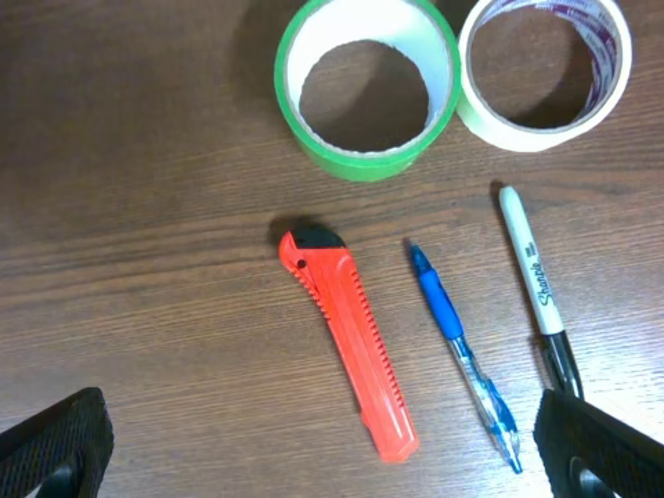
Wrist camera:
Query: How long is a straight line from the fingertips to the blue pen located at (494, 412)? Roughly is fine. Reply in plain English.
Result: Measured from the fingertips, the blue pen is 197 mm away.
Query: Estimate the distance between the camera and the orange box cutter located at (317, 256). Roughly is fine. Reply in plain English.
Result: Looking through the camera, the orange box cutter is about 251 mm away.
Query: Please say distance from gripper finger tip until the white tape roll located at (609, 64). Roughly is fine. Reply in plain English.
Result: The straight-line distance between the gripper tips and the white tape roll located at (609, 64) is 250 mm.
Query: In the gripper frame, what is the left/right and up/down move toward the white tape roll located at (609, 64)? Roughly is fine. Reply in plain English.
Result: In the gripper's own frame, pointing the fingers straight at the white tape roll located at (609, 64) calls for a shift of 151 mm right and 62 mm up.
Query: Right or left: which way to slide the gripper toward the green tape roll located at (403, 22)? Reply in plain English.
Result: The lateral correction needed for the green tape roll located at (403, 22) is to the right.
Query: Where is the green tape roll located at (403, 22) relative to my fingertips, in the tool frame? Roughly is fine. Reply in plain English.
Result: Using the gripper's own axes, the move from the fingertips to the green tape roll located at (403, 22) is 38 mm right, 81 mm up and 187 mm forward.
